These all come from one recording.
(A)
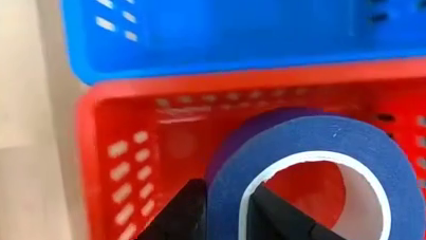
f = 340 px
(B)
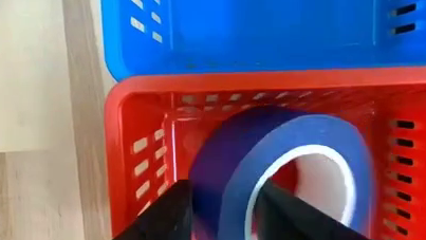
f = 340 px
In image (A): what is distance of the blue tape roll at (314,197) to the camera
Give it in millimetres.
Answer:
I'd say 148 millimeters.
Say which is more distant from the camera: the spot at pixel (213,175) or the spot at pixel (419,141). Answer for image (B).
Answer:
The spot at pixel (419,141), it's more distant.
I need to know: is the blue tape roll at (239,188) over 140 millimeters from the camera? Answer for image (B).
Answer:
no
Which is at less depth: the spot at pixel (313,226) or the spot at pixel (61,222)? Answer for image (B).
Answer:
The spot at pixel (313,226) is in front.
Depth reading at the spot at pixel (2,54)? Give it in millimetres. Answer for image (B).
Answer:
The spot at pixel (2,54) sits about 138 millimeters away.
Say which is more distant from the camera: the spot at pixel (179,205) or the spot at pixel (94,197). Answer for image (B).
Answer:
The spot at pixel (94,197).
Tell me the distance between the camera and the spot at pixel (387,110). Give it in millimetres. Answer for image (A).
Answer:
Depth: 134 millimeters.
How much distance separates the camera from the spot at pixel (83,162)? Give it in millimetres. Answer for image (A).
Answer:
Estimated at 88 millimeters.
